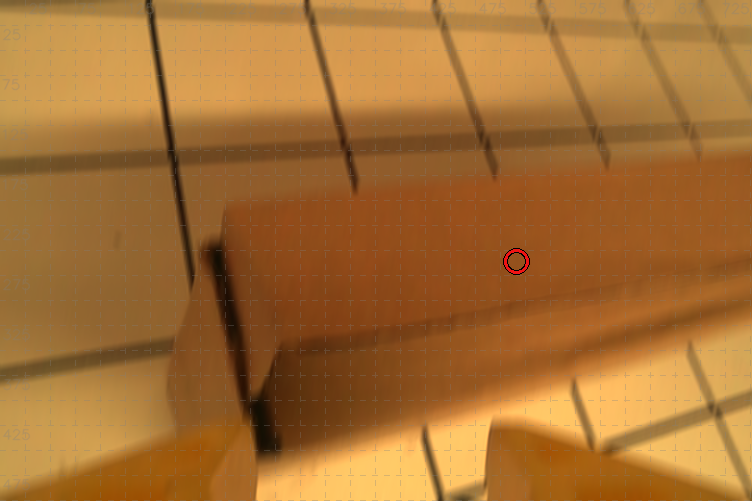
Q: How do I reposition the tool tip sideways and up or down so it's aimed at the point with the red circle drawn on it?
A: right by 3.6 cm and up by 0.2 cm
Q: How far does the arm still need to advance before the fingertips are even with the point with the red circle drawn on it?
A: around 5.7 cm
